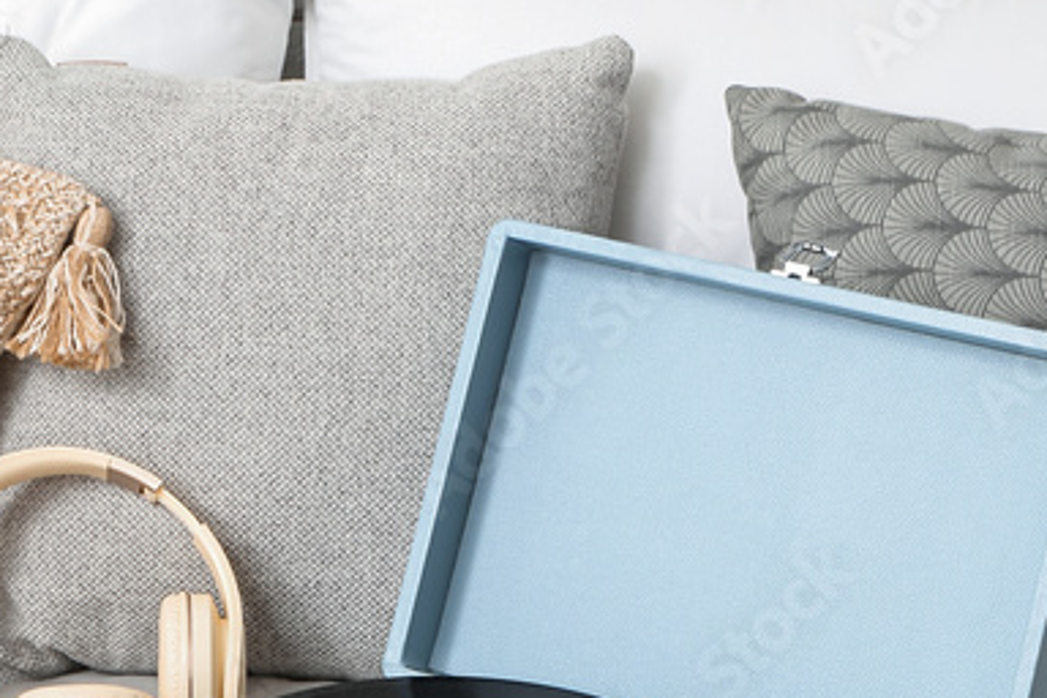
The scene depth at the gray textured pillow seen at (268,336) is 1.94 meters.
Measured point to point, the turntable lid seen at (762,513) and the gray textured pillow seen at (268,336) are 0.30 meters apart.
The estimated depth of point (334,339) from the camera is 1.94 meters.
The range from the camera to the headphone headband seen at (31,475) is 1.96 meters.
The scene depth at the turntable lid seen at (762,513) is 1.83 meters.
The camera sees point (167,238) at a depth of 1.97 meters.
